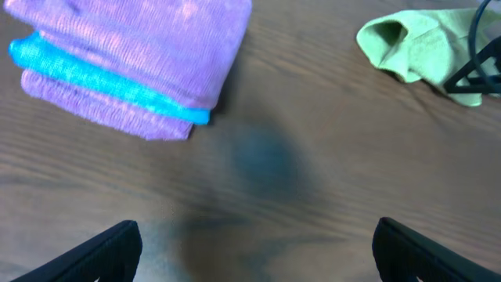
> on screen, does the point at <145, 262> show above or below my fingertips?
Below
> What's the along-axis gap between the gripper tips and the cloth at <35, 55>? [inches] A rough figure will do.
5 in
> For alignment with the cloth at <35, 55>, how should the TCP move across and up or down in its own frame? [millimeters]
Left 163 mm, then up 47 mm
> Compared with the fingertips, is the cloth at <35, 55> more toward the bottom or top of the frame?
Top
